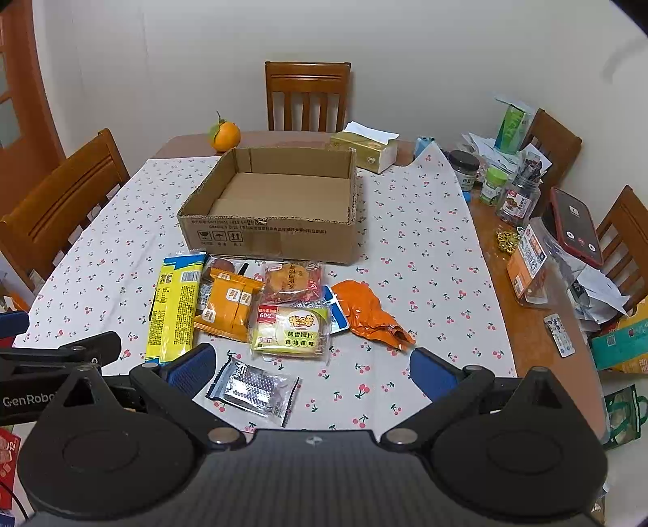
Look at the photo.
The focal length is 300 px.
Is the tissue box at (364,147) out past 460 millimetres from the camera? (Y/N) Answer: Y
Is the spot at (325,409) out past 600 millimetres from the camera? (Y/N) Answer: N
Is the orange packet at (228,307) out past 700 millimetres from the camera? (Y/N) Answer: N
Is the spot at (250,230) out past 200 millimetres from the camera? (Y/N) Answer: Y
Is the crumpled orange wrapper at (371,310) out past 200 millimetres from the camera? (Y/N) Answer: Y
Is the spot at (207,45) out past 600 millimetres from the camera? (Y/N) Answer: Y
